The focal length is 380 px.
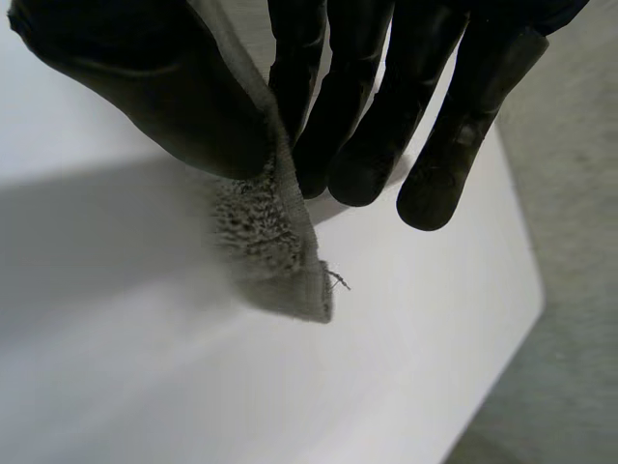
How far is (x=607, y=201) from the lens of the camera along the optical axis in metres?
0.580

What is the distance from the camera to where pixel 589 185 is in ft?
1.938

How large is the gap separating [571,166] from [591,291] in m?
0.213

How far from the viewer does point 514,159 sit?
0.656m

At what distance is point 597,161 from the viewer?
576mm

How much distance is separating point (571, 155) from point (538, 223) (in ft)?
0.410

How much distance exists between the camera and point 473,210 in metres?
0.548

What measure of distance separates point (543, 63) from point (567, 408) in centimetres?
62.4

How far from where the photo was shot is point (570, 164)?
0.601m

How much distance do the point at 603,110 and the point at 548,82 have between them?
88 mm

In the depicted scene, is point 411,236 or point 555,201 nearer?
point 411,236

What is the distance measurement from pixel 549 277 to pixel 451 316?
0.328 metres

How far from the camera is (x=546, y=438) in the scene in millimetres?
760

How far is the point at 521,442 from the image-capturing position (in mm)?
800

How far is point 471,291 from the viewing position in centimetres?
50.8

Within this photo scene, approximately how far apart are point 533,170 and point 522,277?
0.599ft

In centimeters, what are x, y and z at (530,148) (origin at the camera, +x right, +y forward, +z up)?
(37.7, 63.3, 13.5)

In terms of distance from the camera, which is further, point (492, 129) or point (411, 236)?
point (492, 129)

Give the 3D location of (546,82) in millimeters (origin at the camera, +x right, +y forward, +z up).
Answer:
(378, 593, 230)

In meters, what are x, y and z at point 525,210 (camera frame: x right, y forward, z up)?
(0.387, 0.665, 0.033)

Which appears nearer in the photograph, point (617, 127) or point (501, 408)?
point (617, 127)
